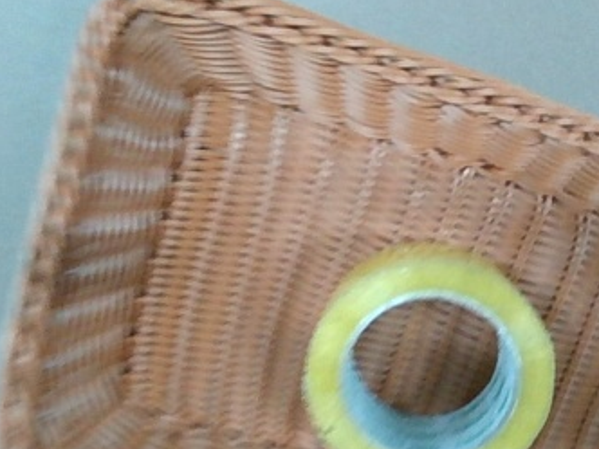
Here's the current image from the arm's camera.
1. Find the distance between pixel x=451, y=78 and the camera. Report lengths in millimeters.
288 mm
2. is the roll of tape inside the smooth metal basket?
The tape is in the basket, but the basket is woven, not smooth metal.
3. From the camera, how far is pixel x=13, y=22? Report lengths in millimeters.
365 mm
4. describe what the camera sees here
A yellow roll of tape sits in a brown woven basket on a plain grey-blue surface, with the basket partly out of frame.
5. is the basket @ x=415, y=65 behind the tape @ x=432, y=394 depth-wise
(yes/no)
no
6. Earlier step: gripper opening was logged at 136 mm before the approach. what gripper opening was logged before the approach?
The logged gripper opening was 136 mm.
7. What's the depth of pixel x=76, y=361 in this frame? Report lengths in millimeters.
350 mm
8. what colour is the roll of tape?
The roll of tape is yellow.
